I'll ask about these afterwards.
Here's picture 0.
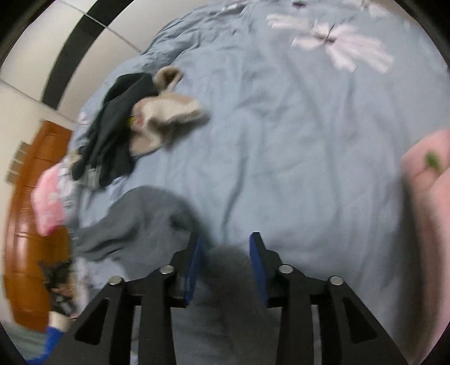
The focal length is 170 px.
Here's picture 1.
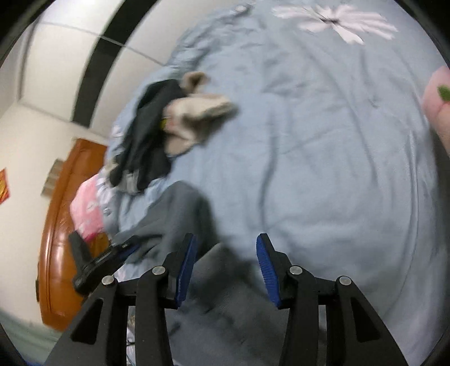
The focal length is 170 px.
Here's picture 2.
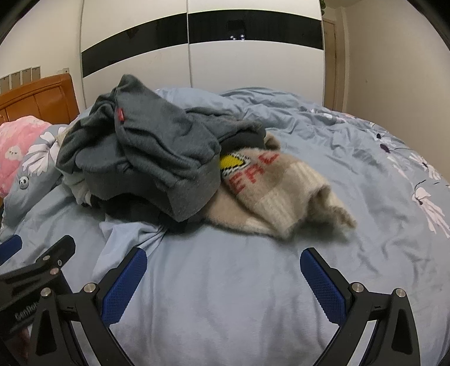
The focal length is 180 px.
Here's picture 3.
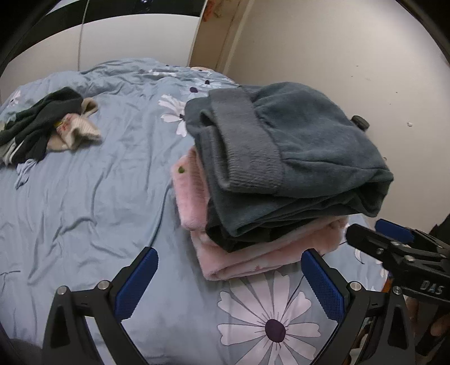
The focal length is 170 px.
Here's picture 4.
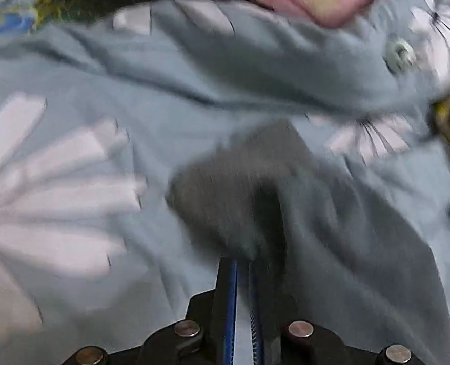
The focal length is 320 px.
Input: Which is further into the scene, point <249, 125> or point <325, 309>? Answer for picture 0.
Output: Point <249, 125>, it's more distant.
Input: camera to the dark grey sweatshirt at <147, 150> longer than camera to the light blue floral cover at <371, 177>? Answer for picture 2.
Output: no
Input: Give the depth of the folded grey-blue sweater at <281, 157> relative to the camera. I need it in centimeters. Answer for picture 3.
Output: Close to 11.7 cm.
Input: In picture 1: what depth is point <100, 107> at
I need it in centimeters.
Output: 126.9 cm from the camera.
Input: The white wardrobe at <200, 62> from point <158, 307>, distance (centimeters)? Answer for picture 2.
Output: 140.8 cm or so.
